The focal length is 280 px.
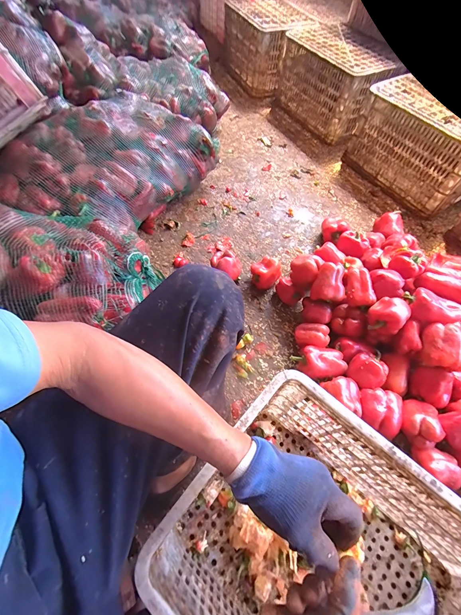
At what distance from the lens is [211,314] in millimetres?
358

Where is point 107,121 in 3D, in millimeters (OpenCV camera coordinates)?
(-479, -722, 1075)

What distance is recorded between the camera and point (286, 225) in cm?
107.3

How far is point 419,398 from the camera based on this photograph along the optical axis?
0.66 m

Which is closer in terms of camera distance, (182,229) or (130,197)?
(130,197)

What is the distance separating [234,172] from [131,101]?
537 millimetres

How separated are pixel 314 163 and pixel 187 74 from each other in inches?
36.05

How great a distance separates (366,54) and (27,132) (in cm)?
159.4

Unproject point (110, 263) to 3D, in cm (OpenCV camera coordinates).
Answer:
(-28.6, -10.5, 65.8)

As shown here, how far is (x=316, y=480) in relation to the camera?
30.5 cm

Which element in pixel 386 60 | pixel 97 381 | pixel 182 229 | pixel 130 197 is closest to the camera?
pixel 97 381

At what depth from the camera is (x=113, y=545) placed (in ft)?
1.03

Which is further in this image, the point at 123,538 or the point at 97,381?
the point at 123,538

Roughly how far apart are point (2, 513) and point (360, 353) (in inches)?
28.16

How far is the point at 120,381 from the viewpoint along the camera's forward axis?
0.964 ft

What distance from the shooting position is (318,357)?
701 millimetres

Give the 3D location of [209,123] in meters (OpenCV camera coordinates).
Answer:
(-0.115, -0.992, 1.493)

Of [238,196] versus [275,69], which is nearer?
[238,196]

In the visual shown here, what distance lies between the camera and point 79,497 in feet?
1.07

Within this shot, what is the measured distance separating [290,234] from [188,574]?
97.1 centimetres

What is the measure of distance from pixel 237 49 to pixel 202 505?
251.1 centimetres

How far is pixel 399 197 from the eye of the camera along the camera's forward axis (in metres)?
1.15

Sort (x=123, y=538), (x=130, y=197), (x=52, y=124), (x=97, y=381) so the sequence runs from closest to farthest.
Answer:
(x=97, y=381) → (x=123, y=538) → (x=130, y=197) → (x=52, y=124)
